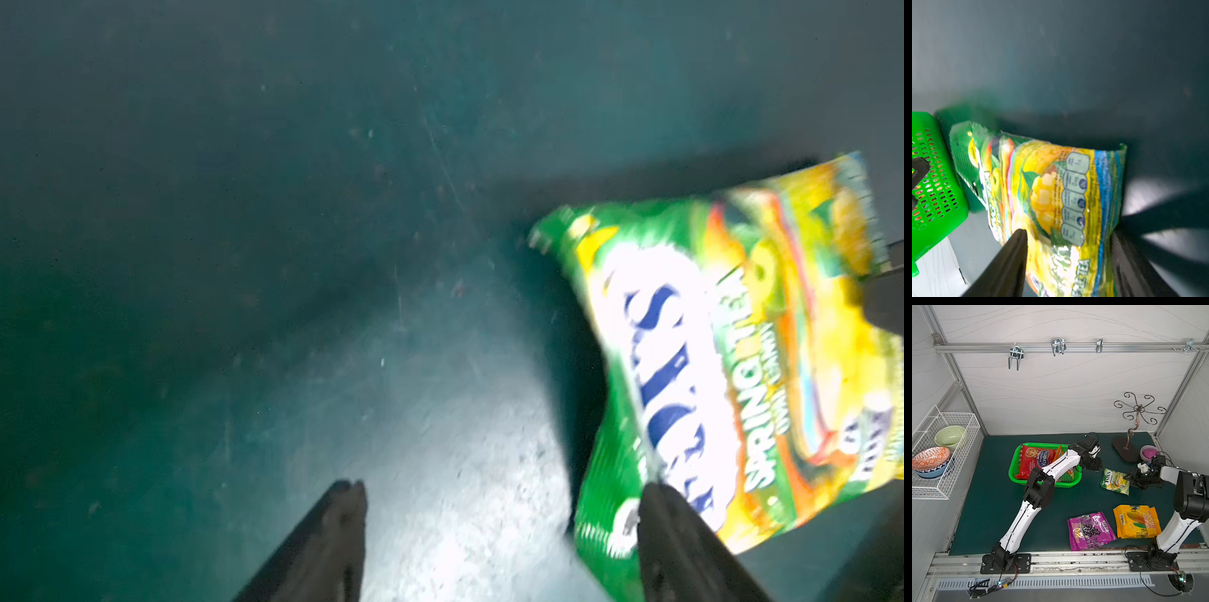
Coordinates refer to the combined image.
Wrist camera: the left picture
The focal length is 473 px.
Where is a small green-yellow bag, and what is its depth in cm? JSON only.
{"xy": [732, 361], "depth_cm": 14.8}
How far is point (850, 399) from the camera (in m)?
0.167
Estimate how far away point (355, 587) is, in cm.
8.6
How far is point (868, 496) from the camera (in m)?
0.222
